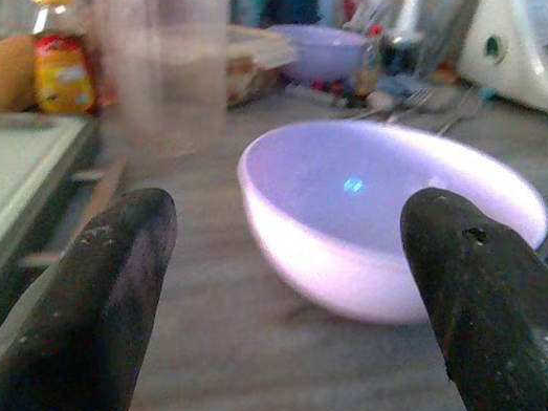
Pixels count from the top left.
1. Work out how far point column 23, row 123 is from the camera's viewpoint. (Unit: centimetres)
31.1 centimeters
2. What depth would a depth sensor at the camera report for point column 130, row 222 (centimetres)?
7.7 centimeters
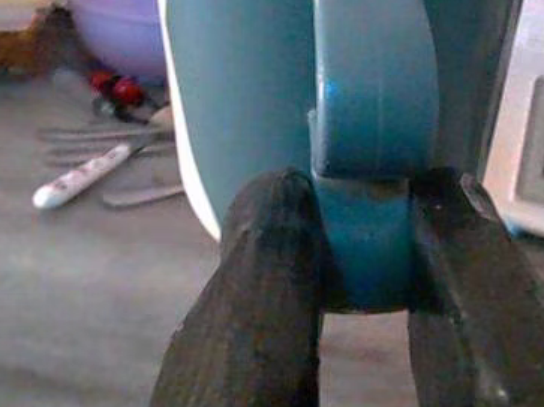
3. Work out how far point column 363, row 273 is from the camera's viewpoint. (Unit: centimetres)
8.3 centimeters
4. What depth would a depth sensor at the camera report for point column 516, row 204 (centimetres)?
34.0 centimeters
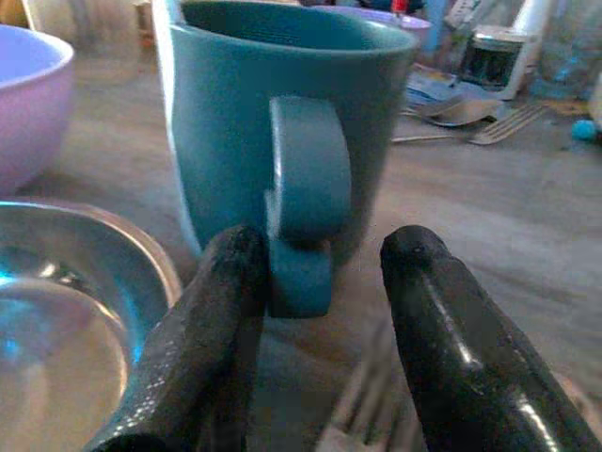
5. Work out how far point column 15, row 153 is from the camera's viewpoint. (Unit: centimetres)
16.1 centimeters
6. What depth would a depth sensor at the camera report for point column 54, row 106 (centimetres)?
17.0 centimeters
